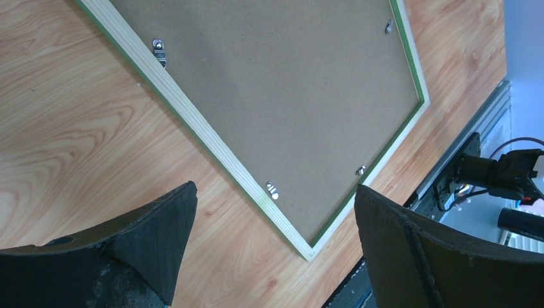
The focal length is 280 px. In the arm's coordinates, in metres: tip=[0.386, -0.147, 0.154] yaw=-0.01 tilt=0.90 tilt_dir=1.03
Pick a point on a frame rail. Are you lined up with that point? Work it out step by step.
Frame rail: pixel (218, 144)
Going straight down, the gripper lands at: (193, 154)
Offset right in the picture ≈ 0.018 m
Offset up in the picture ≈ 0.010 m
Picture right, in the arm's axes = (cos(yaw), sin(yaw)) = (cos(-0.01), sin(-0.01)) = (1.000, -0.010)
Picture up, in the arm's axes = (-sin(yaw), cos(yaw)) = (0.010, 1.000)
Move = offset right * picture right + offset up * picture up = 0.018 * (1.000, -0.010) + 0.010 * (0.010, 1.000) = (0.018, 0.010) m
Goal = tip + move = (0.386, -0.147) + (0.018, 0.010) = (0.404, -0.137) m
Length of the move = sqrt(0.018^2 + 0.010^2) = 0.021 m
Lined up (within 0.02 m)? 0.021 >= 0.02, so no
